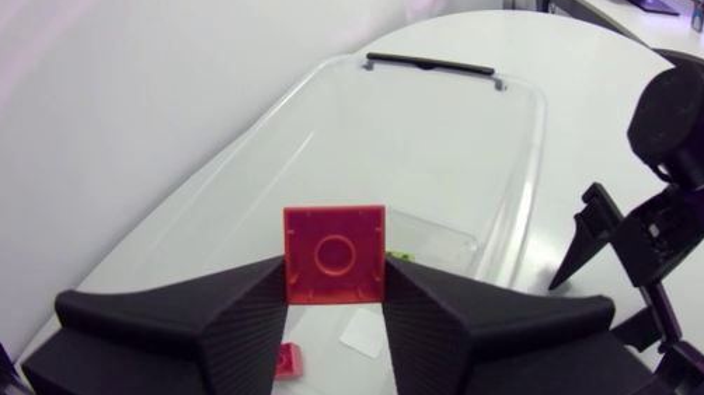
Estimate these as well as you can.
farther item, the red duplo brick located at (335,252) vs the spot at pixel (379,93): the spot at pixel (379,93)
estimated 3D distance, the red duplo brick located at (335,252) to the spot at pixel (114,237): 20.2 inches
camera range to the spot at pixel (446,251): 12.6 inches
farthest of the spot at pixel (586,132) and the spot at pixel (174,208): the spot at pixel (174,208)
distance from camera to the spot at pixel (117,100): 13.6 inches
